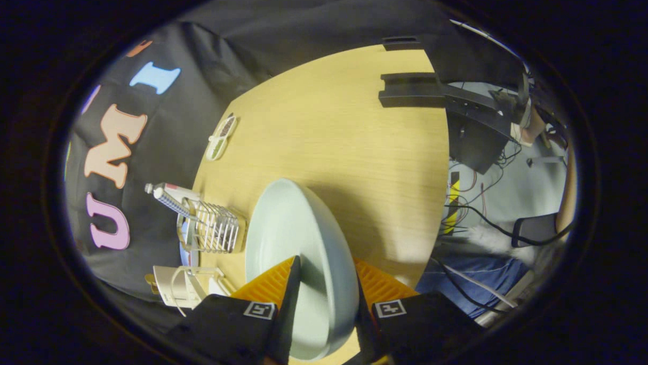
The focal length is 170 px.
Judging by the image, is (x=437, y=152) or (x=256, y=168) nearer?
(x=437, y=152)

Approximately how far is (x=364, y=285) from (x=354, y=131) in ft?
0.641

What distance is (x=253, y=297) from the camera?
7.3 centimetres

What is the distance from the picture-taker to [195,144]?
25.77 inches

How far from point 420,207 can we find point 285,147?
0.761 ft

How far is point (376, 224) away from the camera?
16.0cm

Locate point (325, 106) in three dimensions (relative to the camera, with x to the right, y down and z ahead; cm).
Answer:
(0.2, -14.5, 26.5)

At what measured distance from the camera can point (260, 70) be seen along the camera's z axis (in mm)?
769

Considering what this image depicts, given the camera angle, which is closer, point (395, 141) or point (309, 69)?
point (395, 141)

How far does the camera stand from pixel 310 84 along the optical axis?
307 mm

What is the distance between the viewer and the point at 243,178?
33.8cm

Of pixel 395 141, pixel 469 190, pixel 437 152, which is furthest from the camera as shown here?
pixel 469 190

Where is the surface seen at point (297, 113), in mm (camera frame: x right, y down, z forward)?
(-49, -146, 299)

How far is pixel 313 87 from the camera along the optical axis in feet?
0.976

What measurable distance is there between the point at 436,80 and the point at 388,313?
9.61 inches

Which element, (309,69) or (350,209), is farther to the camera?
(309,69)

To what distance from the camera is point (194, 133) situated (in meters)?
0.635

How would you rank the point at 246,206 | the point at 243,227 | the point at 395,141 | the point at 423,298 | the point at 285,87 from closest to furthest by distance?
the point at 423,298 < the point at 395,141 < the point at 243,227 < the point at 246,206 < the point at 285,87

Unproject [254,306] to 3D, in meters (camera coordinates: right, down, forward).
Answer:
(-0.035, 0.069, 0.059)

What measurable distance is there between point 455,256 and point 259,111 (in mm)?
589

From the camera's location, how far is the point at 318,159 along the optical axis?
234mm

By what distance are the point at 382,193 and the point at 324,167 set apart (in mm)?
87

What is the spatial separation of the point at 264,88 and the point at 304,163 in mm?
388
